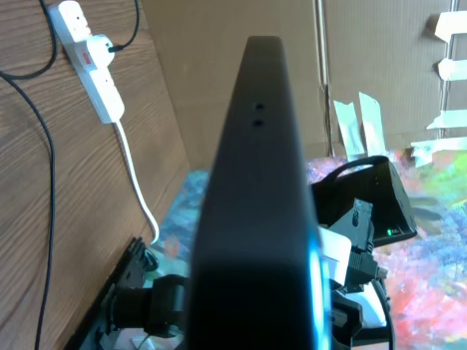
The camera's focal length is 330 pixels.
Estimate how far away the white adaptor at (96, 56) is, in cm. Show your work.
Physical size ~ 6.2 cm
Edges: (75, 68), (108, 51)
Size in the image = sqrt((108 - 75)**2 + (68 - 51)**2) = 37 px
Depth = focal length * physical size / size in the image = 330 * 6.2 / 37 = 55.3 cm
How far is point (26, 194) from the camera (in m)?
0.427
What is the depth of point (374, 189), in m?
0.235
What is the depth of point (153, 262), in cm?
67.2
